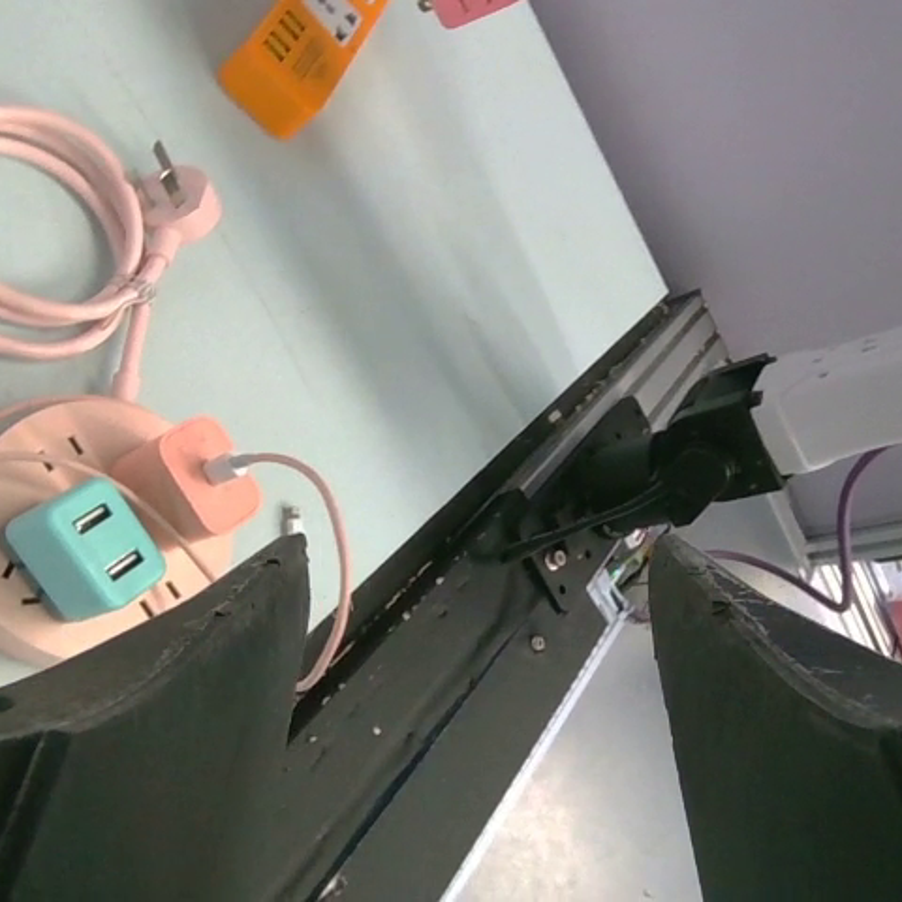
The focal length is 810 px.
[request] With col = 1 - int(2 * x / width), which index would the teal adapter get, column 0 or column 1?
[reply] Column 1.
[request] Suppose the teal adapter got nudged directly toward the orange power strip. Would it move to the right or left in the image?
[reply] Right.
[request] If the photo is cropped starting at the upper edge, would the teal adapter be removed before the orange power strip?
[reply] No.
